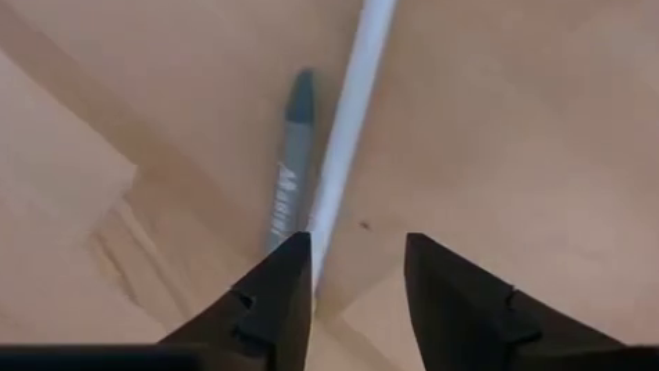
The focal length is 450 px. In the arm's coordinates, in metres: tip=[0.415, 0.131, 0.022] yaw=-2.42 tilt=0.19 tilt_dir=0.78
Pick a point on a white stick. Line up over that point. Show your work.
White stick: pixel (357, 86)
Spot straight below the gripper: (372, 205)
Offset right in the picture ≈ -0.005 m
Offset up in the picture ≈ 0.035 m
Picture right, in the arm's axes = (cos(yaw), sin(yaw)) = (cos(-2.42), sin(-2.42)) = (-0.751, -0.661)
Picture up, in the arm's axes = (-sin(yaw), cos(yaw)) = (0.661, -0.751)
Move = offset right · picture right + offset up · picture up = -0.005 · (-0.751, -0.661) + 0.035 · (0.661, -0.751) = (0.027, -0.023) m
Target = tip + move = (0.415, 0.131) + (0.027, -0.023) = (0.442, 0.108) m
Distance to move = √(0.027² + (-0.023)²) = 0.035 m
Already lined up (within 0.02 m)? 0.035 ≥ 0.02, so no
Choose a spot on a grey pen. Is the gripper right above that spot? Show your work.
Grey pen: pixel (287, 184)
Spot straight below the gripper: (372, 205)
Offset right in the picture ≈ -0.025 m
Offset up in the picture ≈ 0.005 m
Picture right, in the arm's axes = (cos(yaw), sin(yaw)) = (cos(-2.42), sin(-2.42)) = (-0.751, -0.661)
Picture up, in the arm's axes = (-sin(yaw), cos(yaw)) = (0.661, -0.751)
Move = offset right · picture right + offset up · picture up = -0.025 · (-0.751, -0.661) + 0.005 · (0.661, -0.751) = (0.022, 0.013) m
Target = tip + move = (0.415, 0.131) + (0.022, 0.013) = (0.437, 0.144) m
Distance to move = √(0.022² + 0.013²) = 0.026 m
Lined up (within 0.02 m)? 0.026 ≥ 0.02, so no
